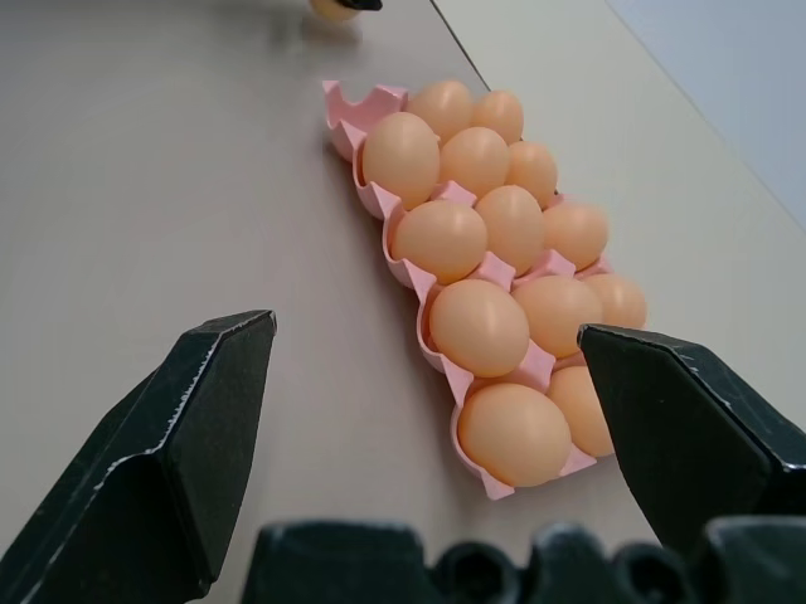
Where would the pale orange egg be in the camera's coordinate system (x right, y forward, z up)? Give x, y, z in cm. (0.2, 23.8, 7.2)
